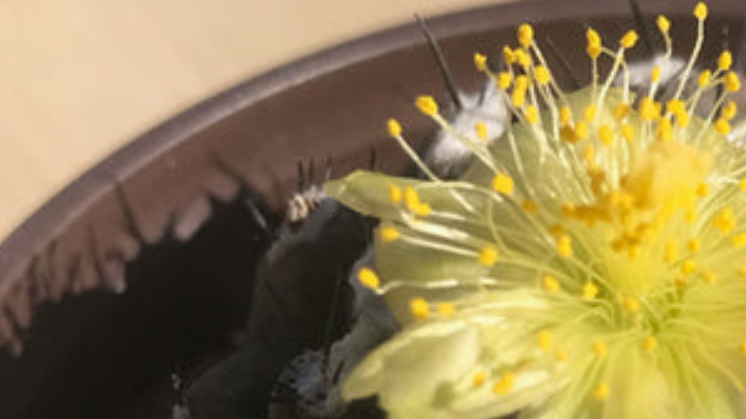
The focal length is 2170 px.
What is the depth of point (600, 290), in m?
0.125
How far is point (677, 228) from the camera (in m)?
0.123
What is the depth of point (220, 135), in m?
0.165
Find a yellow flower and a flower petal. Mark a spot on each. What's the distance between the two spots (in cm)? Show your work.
Yellow flower: pixel (639, 283), depth ≈ 12.3 cm
Flower petal: pixel (435, 382), depth ≈ 11.5 cm
Difference across the image ≈ 1.2 cm
Depth difference = 12.3 - 11.5 = 0.8 cm
Straight-line distance = √(difference across the image² + depth difference²) = √(1.2² + 0.8²) = 1.4 cm
